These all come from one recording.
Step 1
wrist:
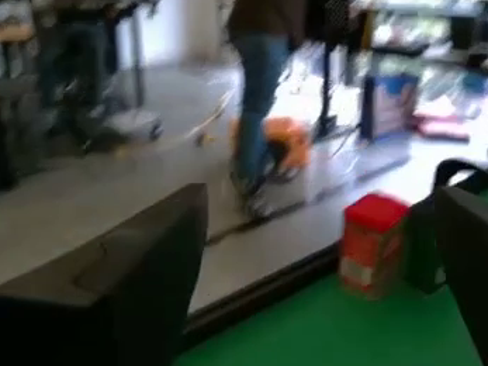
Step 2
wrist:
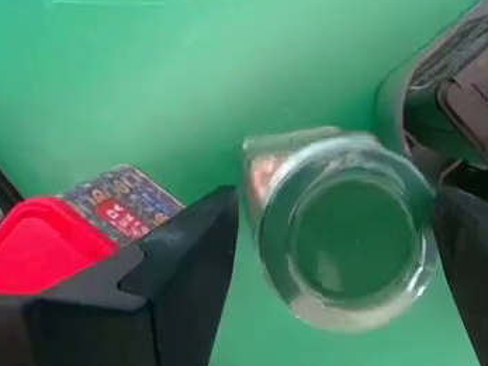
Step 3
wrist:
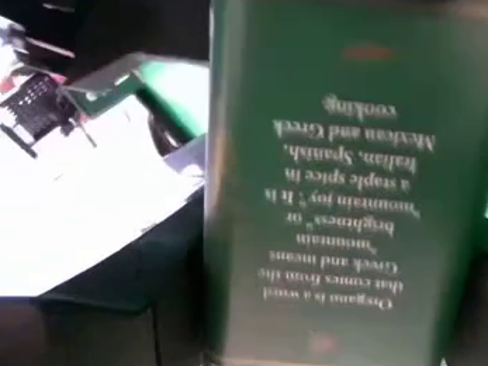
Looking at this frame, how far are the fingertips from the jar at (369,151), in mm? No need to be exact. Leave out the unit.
52
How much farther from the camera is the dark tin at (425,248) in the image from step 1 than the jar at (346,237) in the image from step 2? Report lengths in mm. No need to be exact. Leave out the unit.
323
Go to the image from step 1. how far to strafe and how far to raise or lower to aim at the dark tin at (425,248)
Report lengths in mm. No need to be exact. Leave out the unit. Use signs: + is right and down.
124, 198
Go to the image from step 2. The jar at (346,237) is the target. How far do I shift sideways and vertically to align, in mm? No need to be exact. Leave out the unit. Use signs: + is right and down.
5, 3
